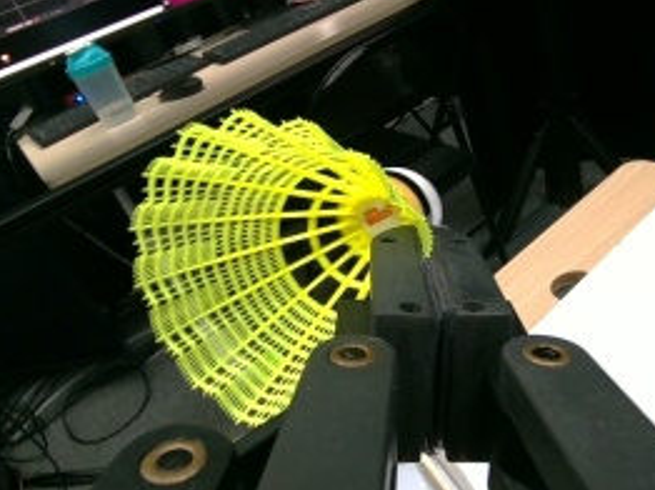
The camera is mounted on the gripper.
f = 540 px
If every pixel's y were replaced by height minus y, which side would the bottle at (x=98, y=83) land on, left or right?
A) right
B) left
B)
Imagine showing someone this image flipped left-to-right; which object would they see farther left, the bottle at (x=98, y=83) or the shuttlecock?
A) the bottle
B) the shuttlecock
B)
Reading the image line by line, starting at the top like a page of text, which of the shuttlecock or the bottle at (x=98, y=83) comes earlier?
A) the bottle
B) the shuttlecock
A)
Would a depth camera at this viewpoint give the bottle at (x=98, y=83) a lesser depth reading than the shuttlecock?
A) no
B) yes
A)
